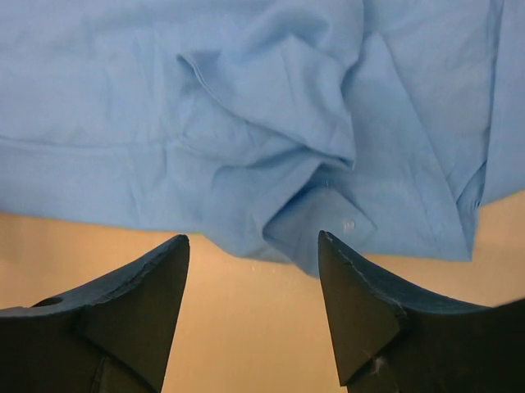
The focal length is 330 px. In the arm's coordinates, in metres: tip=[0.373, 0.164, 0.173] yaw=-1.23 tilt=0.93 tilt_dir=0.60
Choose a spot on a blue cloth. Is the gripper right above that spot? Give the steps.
Blue cloth: at (254, 124)
Spot straight below the gripper: (309, 223)
Offset right in the image ≈ -0.047 m
Offset up in the image ≈ 0.086 m
Image right, in the arm's axes = (cos(yaw), sin(yaw)) = (cos(-1.23), sin(-1.23)) = (0.334, -0.942)
Image up, in the arm's axes = (-sin(yaw), cos(yaw)) = (0.942, 0.334)
Move = offset right × image right + offset up × image up = -0.047 × (0.334, -0.942) + 0.086 × (0.942, 0.334) = (0.065, 0.073) m
New position = tip + move = (0.373, 0.164) + (0.065, 0.073) = (0.438, 0.237) m
Distance to move = √(0.065² + 0.073²) = 0.098 m
Lined up (within 0.02 m)? 0.098 ≥ 0.02, so no
